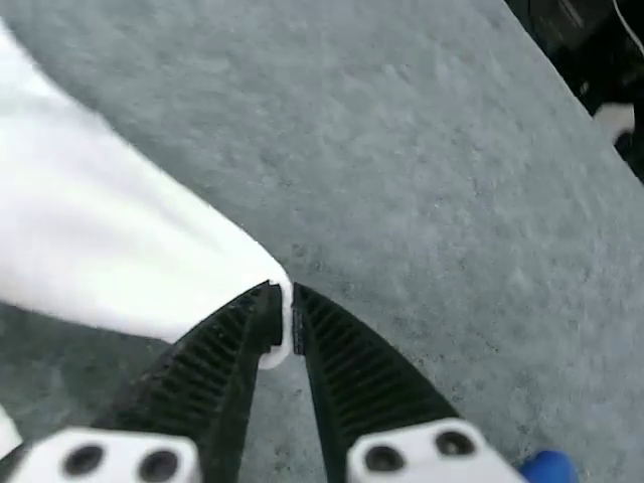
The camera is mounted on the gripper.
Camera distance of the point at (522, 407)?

Around 24.9 centimeters

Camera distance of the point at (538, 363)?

Around 25.3 centimeters

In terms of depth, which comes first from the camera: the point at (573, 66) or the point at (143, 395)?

The point at (143, 395)

